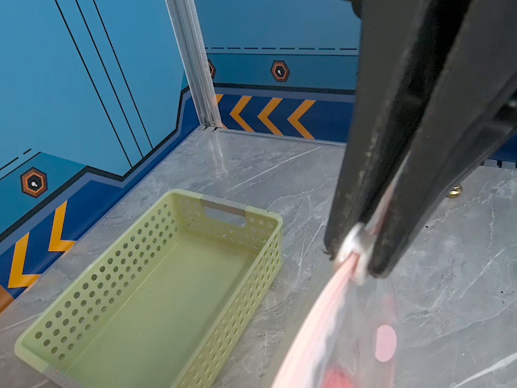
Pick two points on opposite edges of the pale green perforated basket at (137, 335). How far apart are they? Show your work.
Actual span ≈ 21.9 cm
Edges: (97, 259), (237, 341)
Apparent span = √((237 − 97)² + (341 − 259)²) = 162 px
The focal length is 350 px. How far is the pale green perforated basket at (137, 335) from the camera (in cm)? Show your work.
Distance from the camera = focal length × actual span ÷ apparent span = 350 × 21.9 ÷ 162 = 47.3 cm
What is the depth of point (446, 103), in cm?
8.0
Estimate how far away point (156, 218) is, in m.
0.552
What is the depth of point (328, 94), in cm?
78.0
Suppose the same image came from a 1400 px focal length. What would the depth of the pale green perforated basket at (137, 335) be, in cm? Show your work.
Distance from the camera = focal length × actual span ÷ apparent span = 1400 × 21.9 ÷ 162 = 189.3 cm
